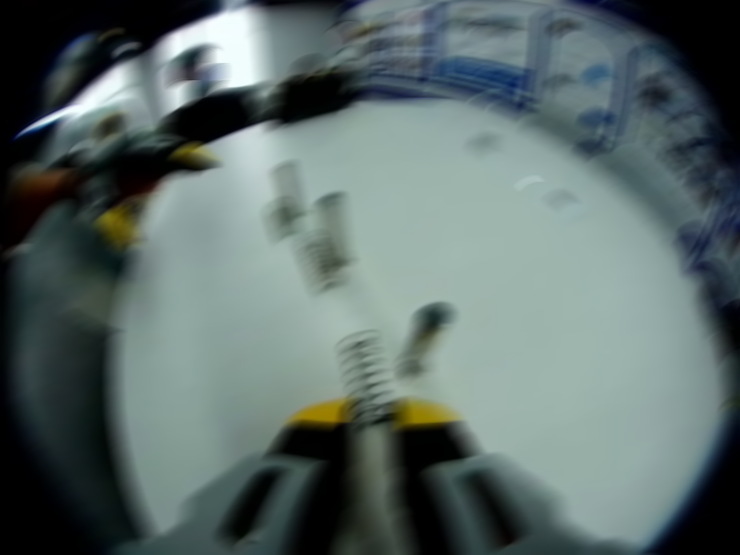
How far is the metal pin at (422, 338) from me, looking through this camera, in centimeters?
9.6 cm.
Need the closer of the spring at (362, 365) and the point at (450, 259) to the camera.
The spring at (362, 365).
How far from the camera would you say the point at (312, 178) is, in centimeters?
27.6 cm.
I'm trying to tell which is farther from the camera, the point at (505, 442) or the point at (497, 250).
The point at (497, 250).
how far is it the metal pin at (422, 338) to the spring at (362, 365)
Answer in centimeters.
5.4 cm.
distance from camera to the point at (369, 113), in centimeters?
53.1 cm.
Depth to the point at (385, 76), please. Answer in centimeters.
258.2 cm.
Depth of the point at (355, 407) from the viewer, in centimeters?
12.0 cm.
